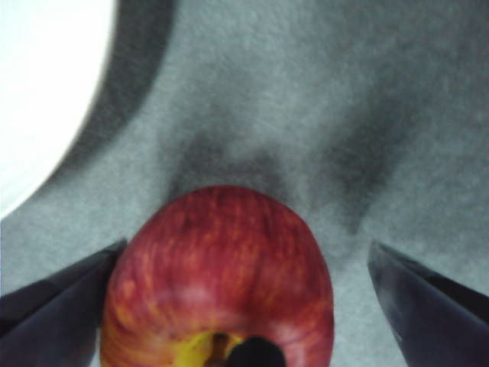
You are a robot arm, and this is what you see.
Sideways distance, fingertips to the apple at (221, 275)? Use centimeters.
left by 0.7

